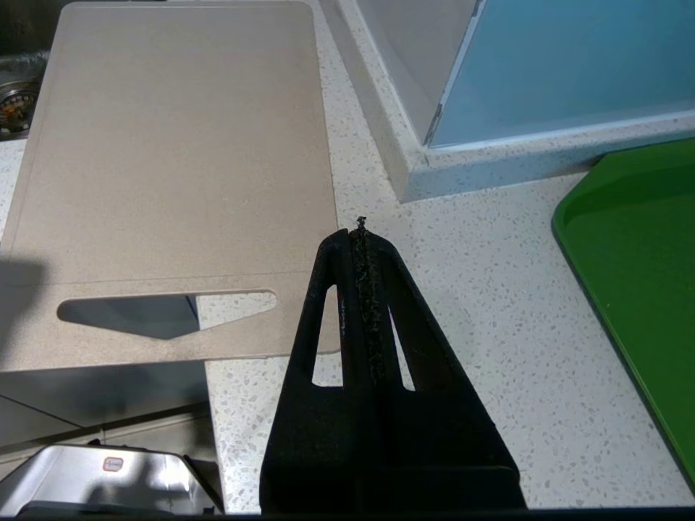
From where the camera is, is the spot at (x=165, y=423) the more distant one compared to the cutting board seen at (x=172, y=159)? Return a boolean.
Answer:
True
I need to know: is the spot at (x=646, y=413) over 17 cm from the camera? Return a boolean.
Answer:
True
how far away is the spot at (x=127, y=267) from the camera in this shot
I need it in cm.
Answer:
Looks like 33.2 cm.
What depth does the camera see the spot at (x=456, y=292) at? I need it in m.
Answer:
Approximately 0.363 m.
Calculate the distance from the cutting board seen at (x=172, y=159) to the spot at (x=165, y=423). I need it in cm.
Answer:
Approximately 80.4 cm.
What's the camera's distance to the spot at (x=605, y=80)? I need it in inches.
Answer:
Depth: 13.8 in.
